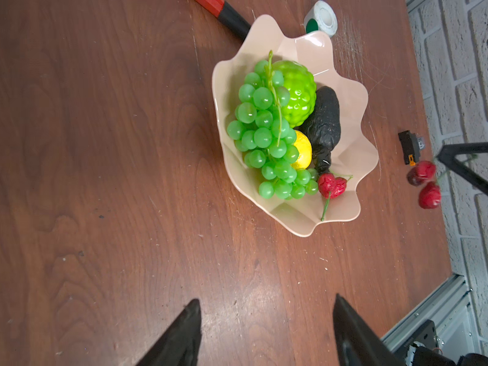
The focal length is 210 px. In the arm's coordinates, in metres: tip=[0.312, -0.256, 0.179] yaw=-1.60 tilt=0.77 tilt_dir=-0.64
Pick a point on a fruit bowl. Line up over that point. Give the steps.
Fruit bowl: at (356, 158)
Going straight down, the gripper lands at: (196, 255)
Offset right in the picture ≈ 0.225 m
Offset up in the picture ≈ 0.127 m
Picture right, in the arm's axes = (cos(yaw), sin(yaw)) = (cos(-1.60), sin(-1.60)) = (-0.029, -1.000)
Picture up, in the arm's axes = (-sin(yaw), cos(yaw)) = (1.000, -0.029)
Move = offset right × picture right + offset up × picture up = 0.225 × (-0.029, -1.000) + 0.127 × (1.000, -0.029) = (0.120, -0.229) m
New position = tip + move = (0.312, -0.256) + (0.120, -0.229) = (0.432, -0.485) m
Distance to move = √(0.120² + (-0.229)²) = 0.259 m
Lined up already (within 0.02 m)? 0.259 ≥ 0.02, so no
